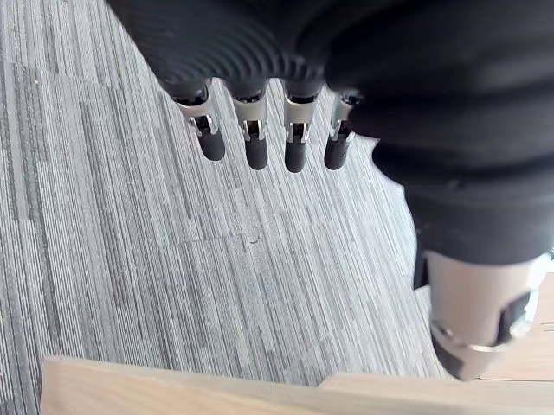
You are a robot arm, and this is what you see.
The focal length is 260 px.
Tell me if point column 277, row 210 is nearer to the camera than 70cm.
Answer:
No.
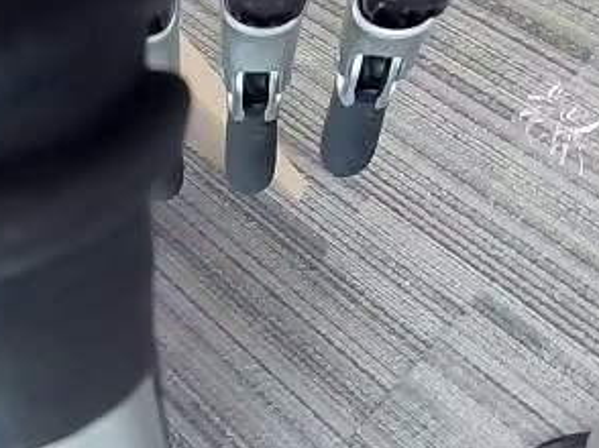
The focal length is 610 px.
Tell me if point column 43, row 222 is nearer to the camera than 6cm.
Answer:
Yes.
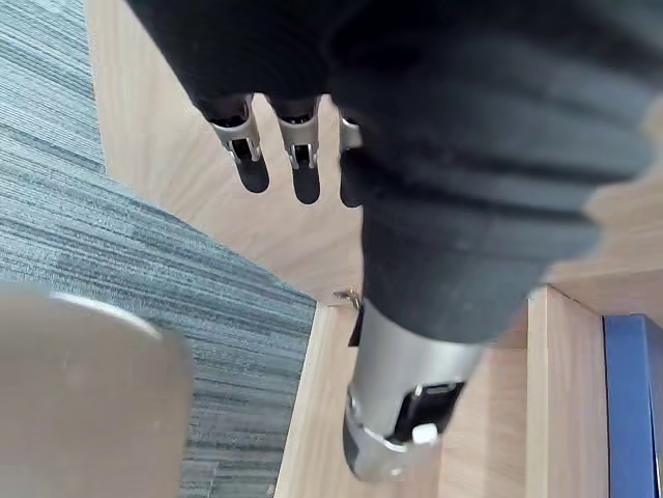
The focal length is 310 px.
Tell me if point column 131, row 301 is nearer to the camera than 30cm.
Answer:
No.
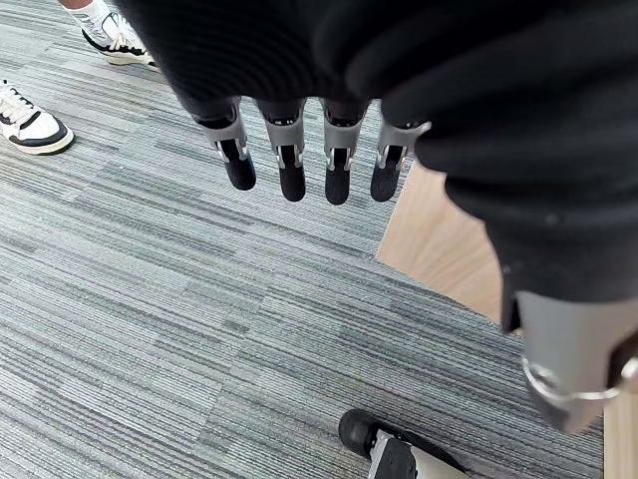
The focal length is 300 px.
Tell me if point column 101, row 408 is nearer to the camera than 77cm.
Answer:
Yes.
